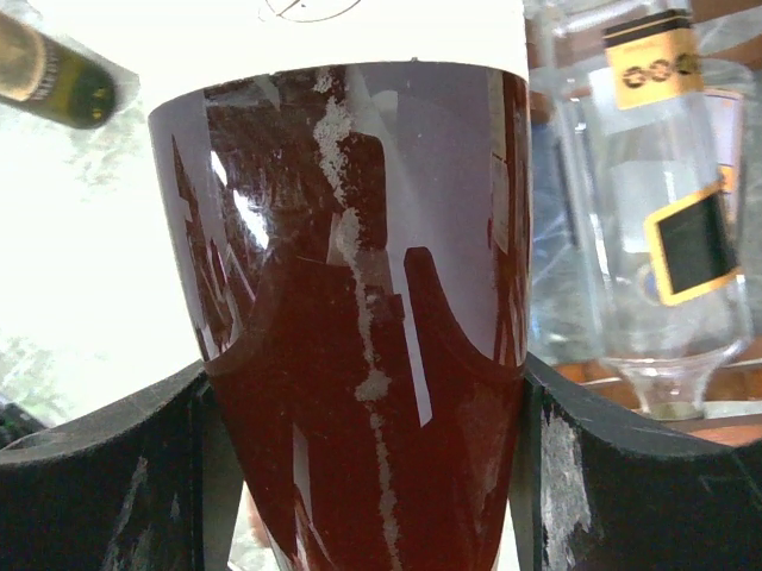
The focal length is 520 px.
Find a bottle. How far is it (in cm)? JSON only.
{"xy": [342, 155], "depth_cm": 7.5}
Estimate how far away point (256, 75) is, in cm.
7.4
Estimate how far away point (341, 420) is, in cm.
8.3
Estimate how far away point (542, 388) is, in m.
0.099
